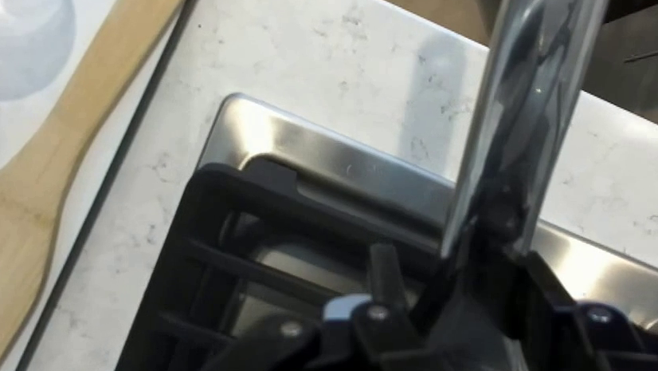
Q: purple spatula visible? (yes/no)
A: No.
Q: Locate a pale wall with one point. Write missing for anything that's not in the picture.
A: missing
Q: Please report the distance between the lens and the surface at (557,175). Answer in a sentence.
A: The surface at (557,175) lies at roughly 31.0 centimetres from the camera.
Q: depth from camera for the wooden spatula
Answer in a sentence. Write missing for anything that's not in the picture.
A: Measured from the camera, the wooden spatula is 28.1 centimetres away.
